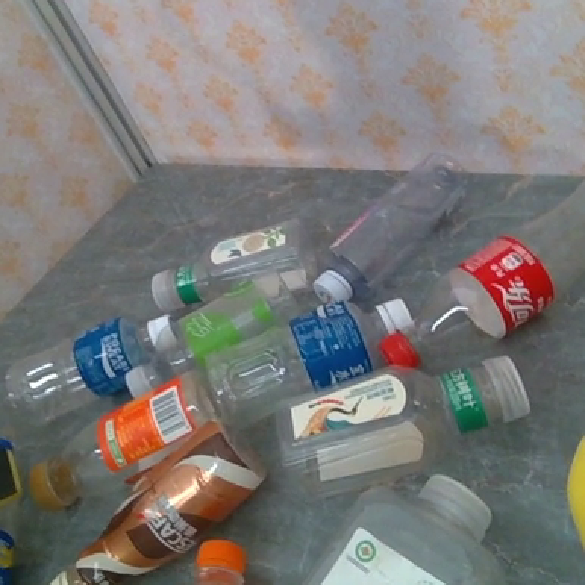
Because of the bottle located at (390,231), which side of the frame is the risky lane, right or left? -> right
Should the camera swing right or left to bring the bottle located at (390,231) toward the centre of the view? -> right
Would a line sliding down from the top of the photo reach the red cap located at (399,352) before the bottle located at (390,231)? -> no
